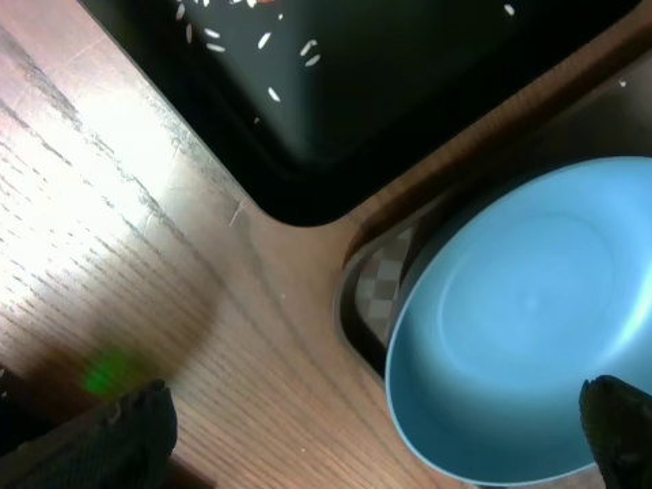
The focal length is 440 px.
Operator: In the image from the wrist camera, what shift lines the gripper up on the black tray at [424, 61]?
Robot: 0.9 inches right; 2.3 inches up
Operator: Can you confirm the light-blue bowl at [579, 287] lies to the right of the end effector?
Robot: Yes
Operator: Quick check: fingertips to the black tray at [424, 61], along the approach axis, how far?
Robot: About 5.7 inches
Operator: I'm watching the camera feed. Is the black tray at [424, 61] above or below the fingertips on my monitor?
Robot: Above
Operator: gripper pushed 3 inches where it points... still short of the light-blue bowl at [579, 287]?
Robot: Yes
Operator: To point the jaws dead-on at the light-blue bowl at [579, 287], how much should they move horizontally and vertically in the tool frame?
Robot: 4.9 inches right; 2.7 inches down
